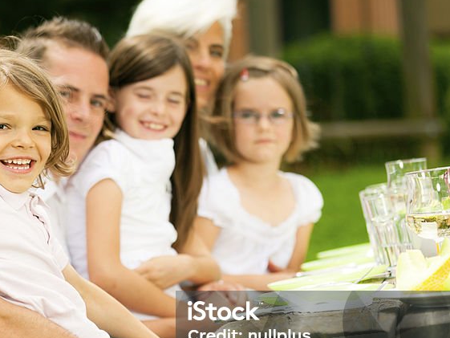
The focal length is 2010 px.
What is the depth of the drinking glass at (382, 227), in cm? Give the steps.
Edge pixels: (369, 186), (394, 267)
Actual size ~ 23.7 cm
Apparent size = sqrt((394 - 369)**2 + (267 - 186)**2) = 85 px
Distance from the camera = focal length * actual size / apparent size = 2010 * 23.7 / 85 = 560.4 cm
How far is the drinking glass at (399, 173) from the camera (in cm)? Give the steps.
Edge pixels: (385, 167), (427, 167)
Actual size ~ 12.3 cm
Apparent size = 427 - 385 = 42 px
Distance from the camera = focal length * actual size / apparent size = 2010 * 12.3 / 42 = 588.6 cm
